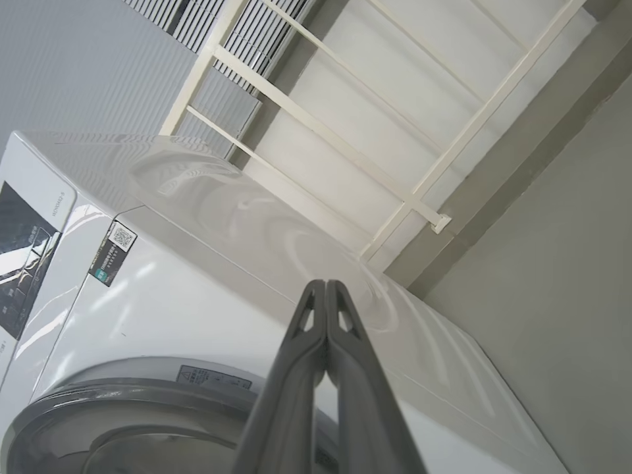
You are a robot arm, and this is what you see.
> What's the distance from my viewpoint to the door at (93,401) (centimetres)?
Around 28.9cm.
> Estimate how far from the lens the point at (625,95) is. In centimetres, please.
Around 84.5cm.
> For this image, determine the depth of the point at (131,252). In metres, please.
Around 0.282m.
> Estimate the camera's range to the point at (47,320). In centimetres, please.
Around 31.2cm.
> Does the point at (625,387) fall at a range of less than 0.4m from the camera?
No.
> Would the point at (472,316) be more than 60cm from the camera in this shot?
Yes.
